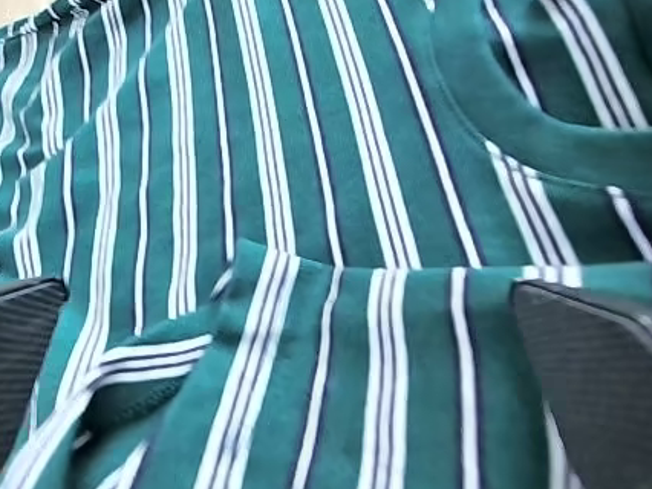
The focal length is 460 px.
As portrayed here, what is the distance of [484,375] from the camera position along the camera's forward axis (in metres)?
0.12

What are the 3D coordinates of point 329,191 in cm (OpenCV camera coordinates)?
(0.1, -1.7, 15.1)

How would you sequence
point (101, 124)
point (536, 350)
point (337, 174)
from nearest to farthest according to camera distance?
point (536, 350)
point (337, 174)
point (101, 124)

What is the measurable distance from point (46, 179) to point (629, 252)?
21.0cm

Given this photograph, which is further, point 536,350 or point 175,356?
point 175,356

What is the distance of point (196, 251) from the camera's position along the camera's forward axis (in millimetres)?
155

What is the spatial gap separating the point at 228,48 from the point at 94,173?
0.258 feet

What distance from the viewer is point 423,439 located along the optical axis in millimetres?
113

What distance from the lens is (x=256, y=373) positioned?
0.407 ft

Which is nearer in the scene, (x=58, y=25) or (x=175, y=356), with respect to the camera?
(x=175, y=356)

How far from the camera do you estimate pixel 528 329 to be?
0.09 m

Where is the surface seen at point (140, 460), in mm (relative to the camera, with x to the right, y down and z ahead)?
(-48, 56, 116)

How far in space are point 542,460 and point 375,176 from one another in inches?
3.39

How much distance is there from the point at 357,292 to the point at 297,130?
0.07m

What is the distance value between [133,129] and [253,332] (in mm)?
115

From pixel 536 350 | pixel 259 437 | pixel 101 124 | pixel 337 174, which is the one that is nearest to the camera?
pixel 536 350

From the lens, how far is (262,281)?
0.14 meters

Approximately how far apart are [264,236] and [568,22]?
113mm

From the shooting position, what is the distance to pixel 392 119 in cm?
15.6

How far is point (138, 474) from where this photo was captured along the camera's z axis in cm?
11.3

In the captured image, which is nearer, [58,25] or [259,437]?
[259,437]

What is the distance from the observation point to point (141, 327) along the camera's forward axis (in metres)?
0.15

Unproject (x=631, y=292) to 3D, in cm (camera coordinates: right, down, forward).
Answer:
(6.7, 1.1, 11.0)
